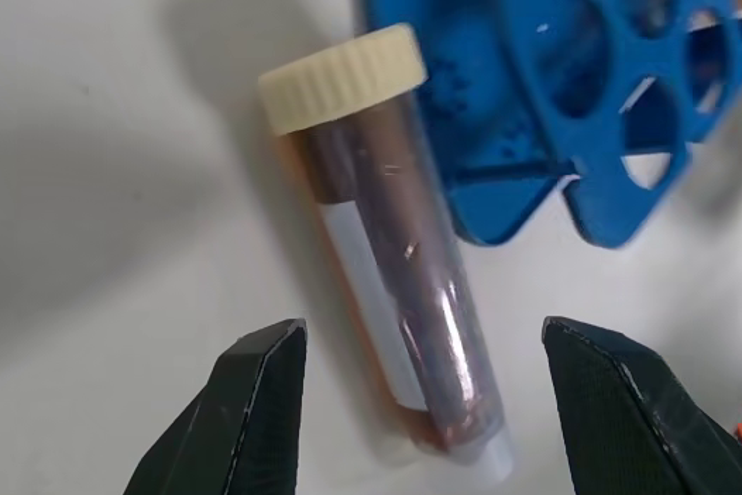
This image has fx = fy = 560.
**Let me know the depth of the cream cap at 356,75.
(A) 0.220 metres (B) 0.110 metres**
(B)

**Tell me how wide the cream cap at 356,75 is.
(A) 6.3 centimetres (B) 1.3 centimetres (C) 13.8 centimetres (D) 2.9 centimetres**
(B)

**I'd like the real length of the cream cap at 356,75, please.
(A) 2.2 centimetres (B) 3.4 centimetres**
(B)

